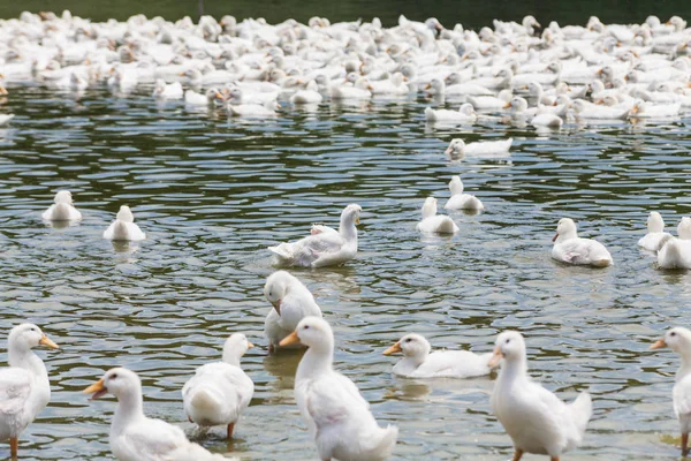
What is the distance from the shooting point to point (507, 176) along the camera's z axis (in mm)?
20875

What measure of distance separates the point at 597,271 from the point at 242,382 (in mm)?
6249

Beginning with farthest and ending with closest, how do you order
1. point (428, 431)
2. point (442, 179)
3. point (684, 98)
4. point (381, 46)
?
point (381, 46) → point (684, 98) → point (442, 179) → point (428, 431)

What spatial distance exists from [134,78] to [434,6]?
22.0 metres

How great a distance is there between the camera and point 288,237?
53.6 feet

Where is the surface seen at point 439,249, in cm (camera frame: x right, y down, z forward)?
(116, 24, 1555)

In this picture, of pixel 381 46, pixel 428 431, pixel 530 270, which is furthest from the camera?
pixel 381 46

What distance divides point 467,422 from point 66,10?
46583 millimetres

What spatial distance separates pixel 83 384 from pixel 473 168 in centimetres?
1231

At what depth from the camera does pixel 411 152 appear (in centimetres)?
2361

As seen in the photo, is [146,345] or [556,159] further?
[556,159]

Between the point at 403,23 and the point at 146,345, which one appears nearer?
the point at 146,345

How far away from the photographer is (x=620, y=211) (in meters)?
17.7

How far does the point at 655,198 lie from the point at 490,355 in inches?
354

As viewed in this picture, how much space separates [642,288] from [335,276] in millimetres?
3458

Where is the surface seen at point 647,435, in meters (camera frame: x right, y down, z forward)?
(2.22, 1.50, 9.21)

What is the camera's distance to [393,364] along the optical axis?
11.1 metres

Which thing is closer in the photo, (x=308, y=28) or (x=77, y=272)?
(x=77, y=272)

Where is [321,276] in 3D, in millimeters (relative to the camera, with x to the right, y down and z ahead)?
(-274, 528, 14578)

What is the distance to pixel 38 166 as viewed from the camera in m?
22.2

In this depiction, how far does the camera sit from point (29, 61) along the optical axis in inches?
1610

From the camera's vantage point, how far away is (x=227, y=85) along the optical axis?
105ft

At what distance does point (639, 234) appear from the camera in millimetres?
16172
